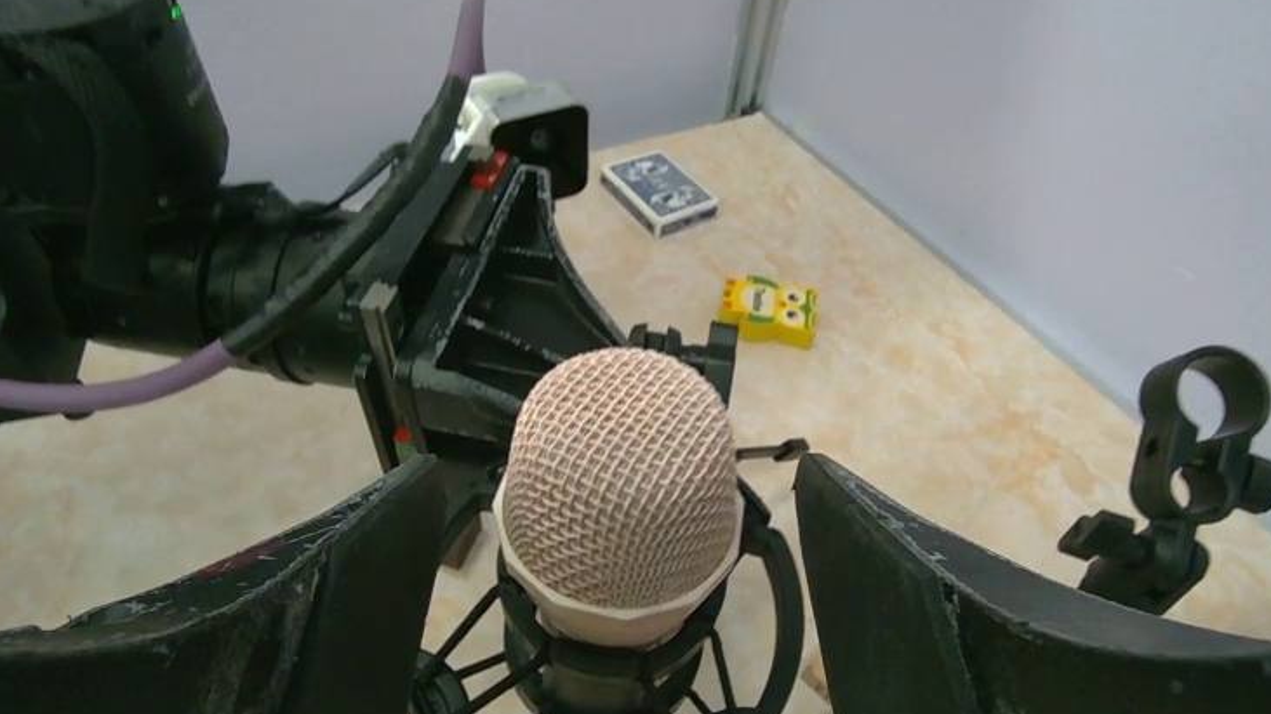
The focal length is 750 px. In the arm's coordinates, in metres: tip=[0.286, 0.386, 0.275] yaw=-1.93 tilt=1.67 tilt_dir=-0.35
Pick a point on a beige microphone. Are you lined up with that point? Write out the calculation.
Beige microphone: at (616, 508)
Going straight down, the gripper lands at: (620, 473)
Error right in the image ≈ -0.002 m
Error up in the image ≈ -0.016 m
Image right, in the arm's axes = (cos(yaw), sin(yaw)) = (cos(-1.93), sin(-1.93)) = (-0.352, -0.936)
Image up, in the arm's axes = (-sin(yaw), cos(yaw)) = (0.936, -0.352)
Move = error right × image right + error up × image up = -0.002 × (-0.352, -0.936) + (-0.016) × (0.936, -0.352) = (-0.014, 0.008) m
Target = tip + move = (0.286, 0.386) + (-0.014, 0.008) = (0.272, 0.394) m
Length of the move = √((-0.014)² + 0.008²) = 0.016 m
Lined up (within 0.02 m)? 0.016 < 0.02, so yes
